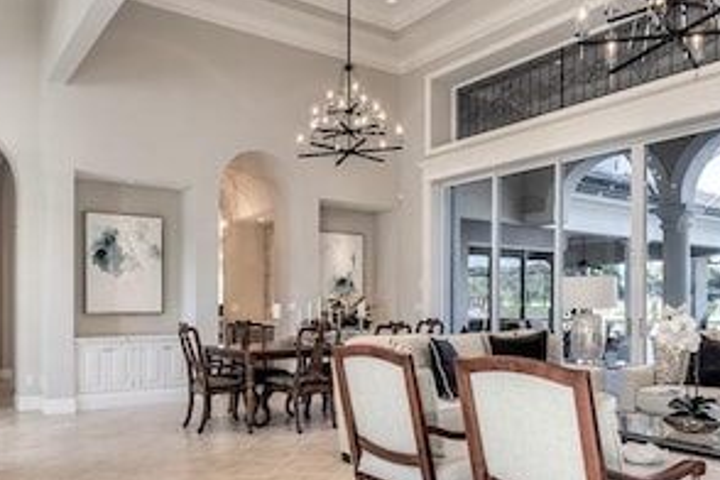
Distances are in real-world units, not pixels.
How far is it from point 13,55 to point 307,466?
17.8 ft

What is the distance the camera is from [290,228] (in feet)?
29.1

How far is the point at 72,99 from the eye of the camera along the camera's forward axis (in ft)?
24.5

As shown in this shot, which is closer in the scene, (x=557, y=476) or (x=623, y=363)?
(x=557, y=476)

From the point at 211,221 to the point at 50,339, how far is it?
7.46 feet

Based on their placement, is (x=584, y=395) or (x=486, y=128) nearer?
(x=584, y=395)

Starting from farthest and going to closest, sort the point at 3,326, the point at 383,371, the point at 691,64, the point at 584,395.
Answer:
the point at 3,326 → the point at 691,64 → the point at 383,371 → the point at 584,395

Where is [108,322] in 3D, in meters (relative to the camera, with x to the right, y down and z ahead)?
(-2.96, 0.99, 7.90)

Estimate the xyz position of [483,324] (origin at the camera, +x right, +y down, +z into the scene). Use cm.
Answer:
(164, 116, 906)

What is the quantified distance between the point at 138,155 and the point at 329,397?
3.58 meters

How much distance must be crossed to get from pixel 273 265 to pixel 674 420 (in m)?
6.21

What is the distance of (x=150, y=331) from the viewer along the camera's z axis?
8.15 metres

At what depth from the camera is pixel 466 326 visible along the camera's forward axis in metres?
9.18

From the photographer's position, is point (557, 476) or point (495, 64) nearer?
point (557, 476)

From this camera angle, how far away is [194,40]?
8403mm

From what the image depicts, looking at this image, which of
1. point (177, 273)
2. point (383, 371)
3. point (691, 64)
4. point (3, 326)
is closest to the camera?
point (383, 371)

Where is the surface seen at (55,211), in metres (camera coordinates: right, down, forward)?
(-3.22, -0.27, 7.20)

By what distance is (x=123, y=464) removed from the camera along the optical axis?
480cm

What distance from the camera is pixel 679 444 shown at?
3426 mm

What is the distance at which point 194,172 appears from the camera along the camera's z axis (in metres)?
8.21

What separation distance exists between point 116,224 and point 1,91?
1792mm

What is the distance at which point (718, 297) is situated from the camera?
21.0 ft

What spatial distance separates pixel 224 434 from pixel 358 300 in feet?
12.0
